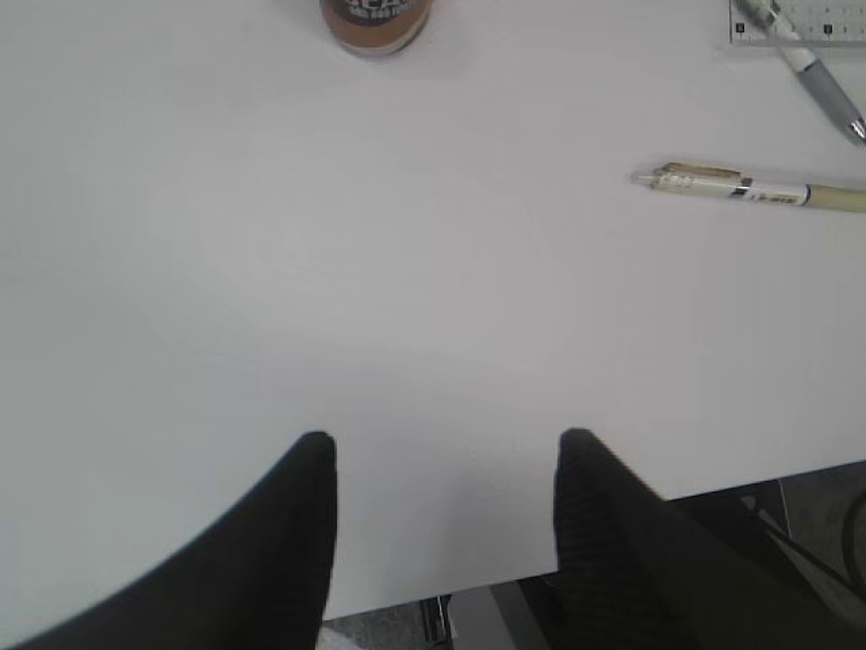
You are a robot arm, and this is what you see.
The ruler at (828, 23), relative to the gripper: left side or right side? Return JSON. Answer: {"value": "right"}
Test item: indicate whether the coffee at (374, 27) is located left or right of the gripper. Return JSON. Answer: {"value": "left"}
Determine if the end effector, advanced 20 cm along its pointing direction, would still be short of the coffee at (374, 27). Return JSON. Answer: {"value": true}
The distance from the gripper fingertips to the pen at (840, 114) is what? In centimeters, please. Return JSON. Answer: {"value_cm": 36.1}
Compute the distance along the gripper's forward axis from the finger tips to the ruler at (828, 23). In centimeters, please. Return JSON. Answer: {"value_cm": 30.4}
